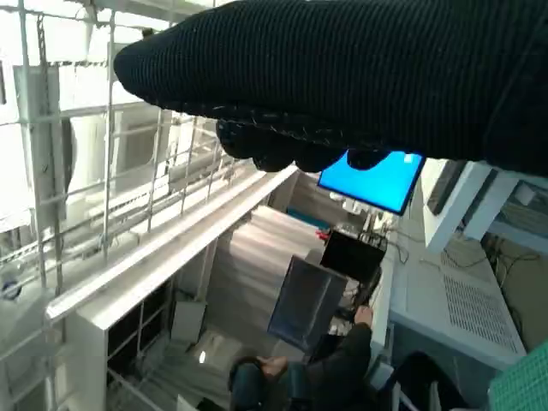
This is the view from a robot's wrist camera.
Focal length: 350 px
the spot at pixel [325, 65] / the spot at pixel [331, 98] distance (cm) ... 0.6
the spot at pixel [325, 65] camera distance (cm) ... 6.0
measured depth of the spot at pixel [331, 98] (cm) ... 6.2
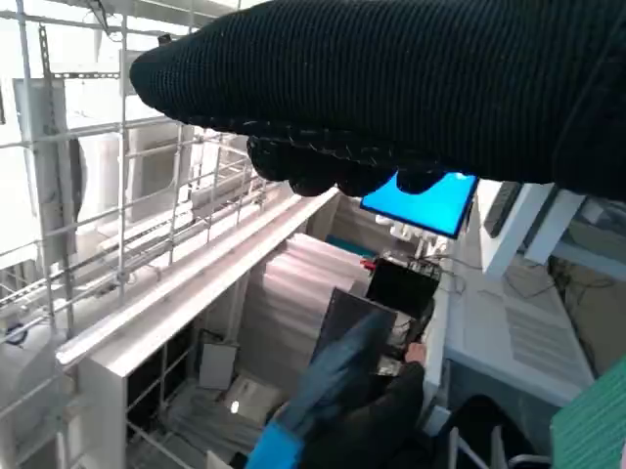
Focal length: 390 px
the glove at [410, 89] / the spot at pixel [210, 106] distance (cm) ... 3.7
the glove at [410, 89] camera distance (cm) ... 5.9
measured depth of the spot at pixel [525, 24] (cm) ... 5.2
